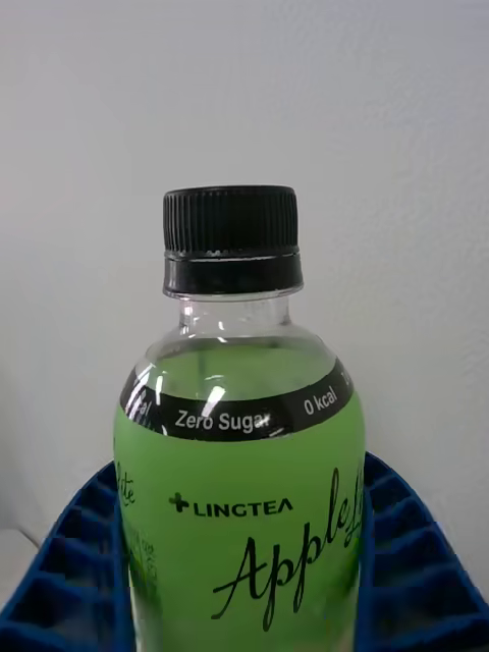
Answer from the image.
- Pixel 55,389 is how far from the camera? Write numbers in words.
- forty-two centimetres
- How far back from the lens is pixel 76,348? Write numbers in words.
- thirty-eight centimetres
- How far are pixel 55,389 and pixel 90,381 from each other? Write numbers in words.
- six centimetres
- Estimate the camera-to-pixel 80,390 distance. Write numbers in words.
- forty centimetres
